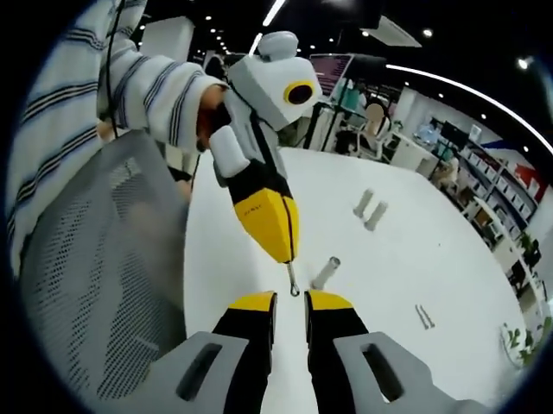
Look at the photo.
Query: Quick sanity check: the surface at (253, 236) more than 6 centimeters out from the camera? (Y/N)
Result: Y
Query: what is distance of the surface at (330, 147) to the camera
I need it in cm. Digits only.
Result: 221.7
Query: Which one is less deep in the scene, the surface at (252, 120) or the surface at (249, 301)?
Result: surface at (249, 301)
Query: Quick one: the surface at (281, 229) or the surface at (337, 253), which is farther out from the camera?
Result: surface at (337, 253)
